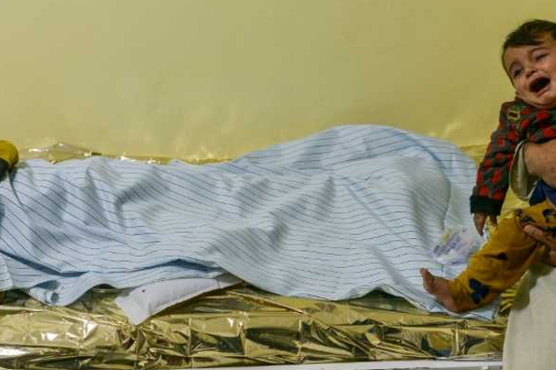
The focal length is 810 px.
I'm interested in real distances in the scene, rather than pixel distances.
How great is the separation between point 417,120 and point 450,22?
0.34 meters

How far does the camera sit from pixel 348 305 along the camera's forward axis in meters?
1.80

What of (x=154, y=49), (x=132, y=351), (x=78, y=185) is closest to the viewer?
(x=132, y=351)

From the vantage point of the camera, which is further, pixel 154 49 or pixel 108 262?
pixel 154 49

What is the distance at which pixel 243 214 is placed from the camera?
6.91 ft

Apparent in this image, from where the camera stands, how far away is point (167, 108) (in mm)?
2700

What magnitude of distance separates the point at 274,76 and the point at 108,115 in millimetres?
564

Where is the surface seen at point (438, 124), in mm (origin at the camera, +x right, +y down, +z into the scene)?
(549, -208, 2795)

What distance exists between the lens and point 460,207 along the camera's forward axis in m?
2.20

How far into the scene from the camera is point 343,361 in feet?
5.66

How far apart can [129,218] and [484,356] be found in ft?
3.05

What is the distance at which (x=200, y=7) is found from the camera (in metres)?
2.62

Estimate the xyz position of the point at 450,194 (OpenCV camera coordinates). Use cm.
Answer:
(48, 3, 226)

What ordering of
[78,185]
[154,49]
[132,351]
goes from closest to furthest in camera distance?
[132,351] → [78,185] → [154,49]

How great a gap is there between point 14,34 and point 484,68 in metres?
1.54

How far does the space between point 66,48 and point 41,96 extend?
0.18m

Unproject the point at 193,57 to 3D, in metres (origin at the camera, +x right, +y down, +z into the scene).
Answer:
(-0.27, -0.41, 2.66)

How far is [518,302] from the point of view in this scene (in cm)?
174

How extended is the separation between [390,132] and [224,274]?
86cm

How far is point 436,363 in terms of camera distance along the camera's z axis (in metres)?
1.71

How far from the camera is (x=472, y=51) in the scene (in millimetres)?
2739

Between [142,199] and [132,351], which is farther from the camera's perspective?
[142,199]

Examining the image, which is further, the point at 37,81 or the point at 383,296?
the point at 37,81
